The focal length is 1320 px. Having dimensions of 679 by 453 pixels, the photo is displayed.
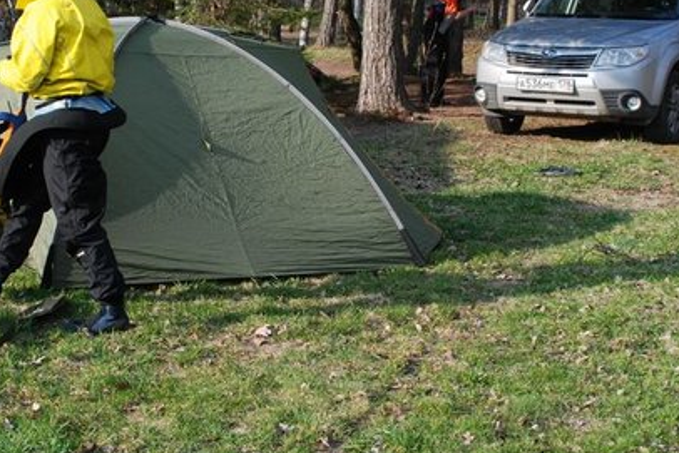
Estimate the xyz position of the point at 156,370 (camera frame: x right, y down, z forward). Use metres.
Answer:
(-0.84, 0.66, 6.12)

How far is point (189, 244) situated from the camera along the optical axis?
25.0ft

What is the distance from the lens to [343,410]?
5.71 metres

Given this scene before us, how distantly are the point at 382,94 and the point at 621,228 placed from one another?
6155mm

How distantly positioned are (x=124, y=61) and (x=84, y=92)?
1459 millimetres

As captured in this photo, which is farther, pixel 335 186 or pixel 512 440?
pixel 335 186

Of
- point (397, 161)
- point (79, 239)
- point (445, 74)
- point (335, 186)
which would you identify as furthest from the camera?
point (445, 74)

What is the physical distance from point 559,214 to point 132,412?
5128 millimetres

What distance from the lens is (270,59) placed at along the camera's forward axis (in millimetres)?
8377

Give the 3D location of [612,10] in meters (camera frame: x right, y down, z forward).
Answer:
(2.91, -2.29, 14.08)

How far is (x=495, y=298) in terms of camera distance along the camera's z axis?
25.0ft

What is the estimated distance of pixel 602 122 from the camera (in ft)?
48.8

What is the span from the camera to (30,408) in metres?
5.53

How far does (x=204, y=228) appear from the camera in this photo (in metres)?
7.70

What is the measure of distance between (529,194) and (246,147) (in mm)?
3421

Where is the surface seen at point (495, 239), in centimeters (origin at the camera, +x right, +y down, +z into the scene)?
(106, 9, 909)

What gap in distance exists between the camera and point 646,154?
12.7m

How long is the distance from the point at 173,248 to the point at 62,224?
1138mm

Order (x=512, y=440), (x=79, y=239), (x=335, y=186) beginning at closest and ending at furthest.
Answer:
(x=512, y=440), (x=79, y=239), (x=335, y=186)

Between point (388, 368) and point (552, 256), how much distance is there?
265cm

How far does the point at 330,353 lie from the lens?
6.50 m

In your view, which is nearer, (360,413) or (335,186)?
(360,413)

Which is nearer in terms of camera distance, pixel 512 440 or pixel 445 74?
pixel 512 440
